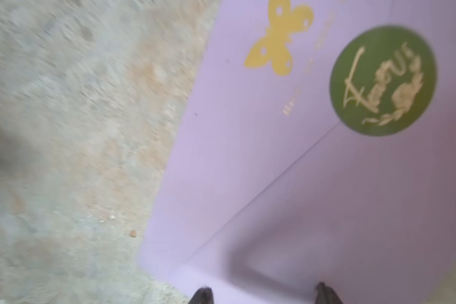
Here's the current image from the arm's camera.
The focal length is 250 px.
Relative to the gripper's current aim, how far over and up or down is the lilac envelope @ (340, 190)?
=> Aligning the claw with the lilac envelope @ (340, 190) in the tool frame takes 2.8 cm to the right and 3.6 cm up.
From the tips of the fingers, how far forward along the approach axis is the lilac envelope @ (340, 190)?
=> Counting only the direction the gripper points, the lilac envelope @ (340, 190) is ahead of the jaw tips by 1.5 cm.
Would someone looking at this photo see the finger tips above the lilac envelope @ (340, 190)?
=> No.
